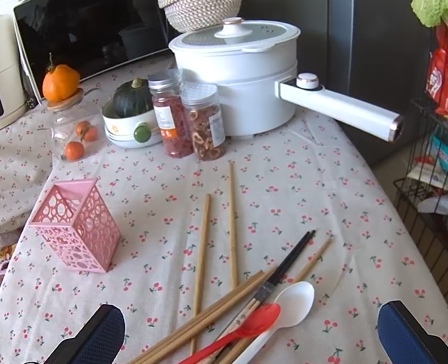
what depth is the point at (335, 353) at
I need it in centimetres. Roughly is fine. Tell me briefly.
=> Close to 24 cm.
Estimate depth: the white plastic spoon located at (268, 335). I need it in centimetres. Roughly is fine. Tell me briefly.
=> It's roughly 26 cm from the lens.
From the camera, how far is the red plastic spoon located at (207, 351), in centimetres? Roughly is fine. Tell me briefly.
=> Roughly 25 cm from the viewpoint.
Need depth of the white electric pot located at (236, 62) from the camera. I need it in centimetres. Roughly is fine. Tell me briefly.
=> I'd estimate 45 cm.
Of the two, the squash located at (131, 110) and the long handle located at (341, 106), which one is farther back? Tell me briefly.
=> Looks like the squash.
